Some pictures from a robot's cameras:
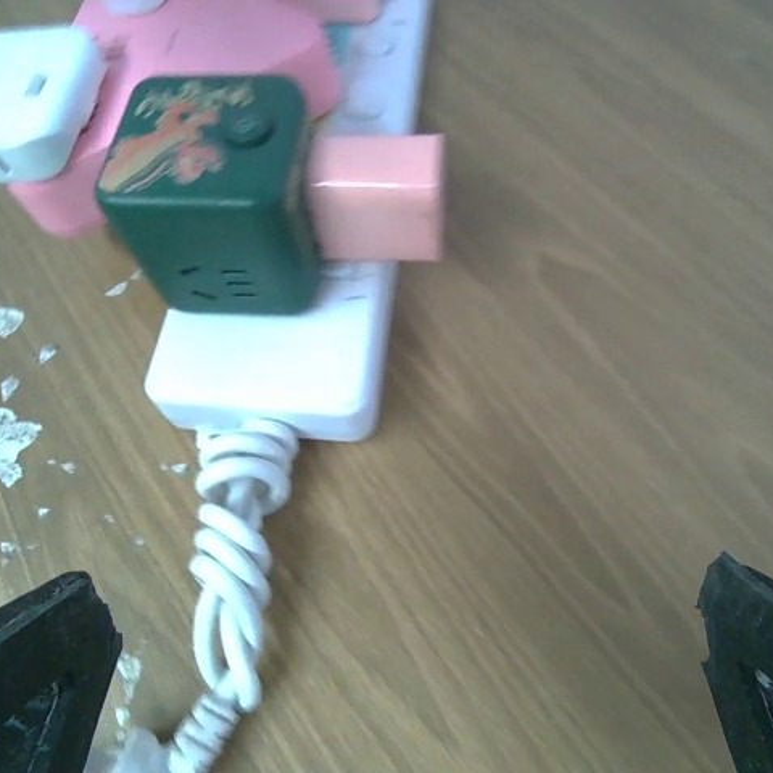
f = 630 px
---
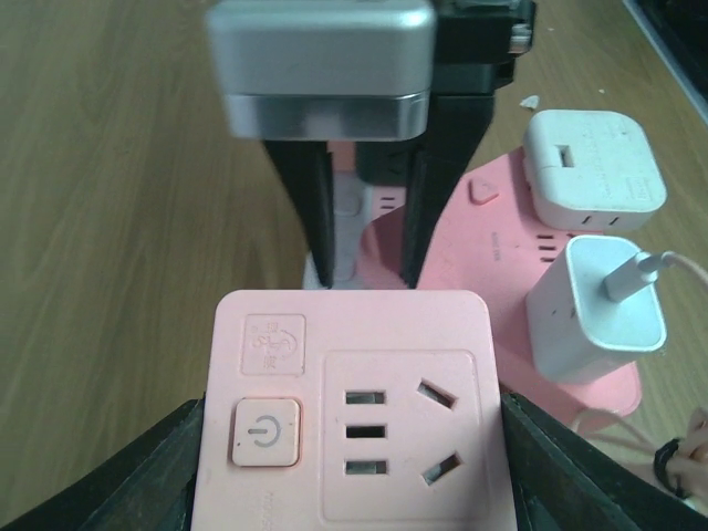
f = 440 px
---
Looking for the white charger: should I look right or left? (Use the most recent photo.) right
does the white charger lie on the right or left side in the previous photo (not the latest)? left
